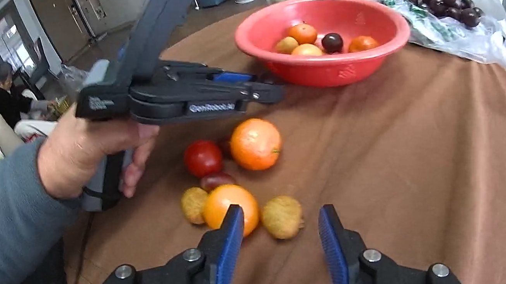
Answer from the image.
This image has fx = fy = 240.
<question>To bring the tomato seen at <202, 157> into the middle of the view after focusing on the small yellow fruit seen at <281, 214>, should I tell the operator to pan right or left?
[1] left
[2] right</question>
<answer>[1]</answer>
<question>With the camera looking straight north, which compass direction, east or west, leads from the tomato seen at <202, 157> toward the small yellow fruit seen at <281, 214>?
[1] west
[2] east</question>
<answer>[2]</answer>
